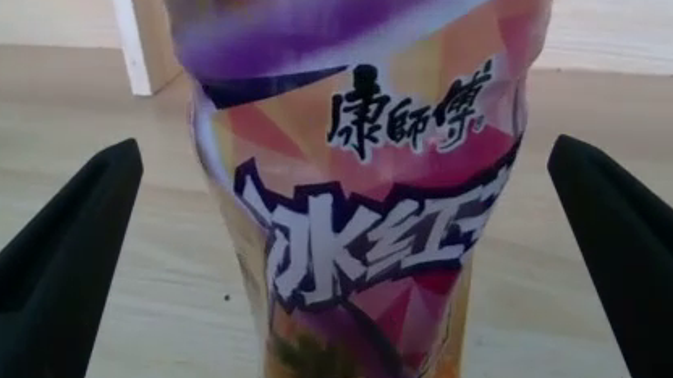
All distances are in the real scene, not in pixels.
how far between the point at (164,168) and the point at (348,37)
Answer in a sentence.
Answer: From the point at (164,168) to the point at (348,37) it is 29.4 cm.
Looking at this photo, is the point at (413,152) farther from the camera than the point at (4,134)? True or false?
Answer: False.
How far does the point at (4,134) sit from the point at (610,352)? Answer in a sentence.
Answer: The distance from the point at (610,352) to the point at (4,134) is 40.4 cm.
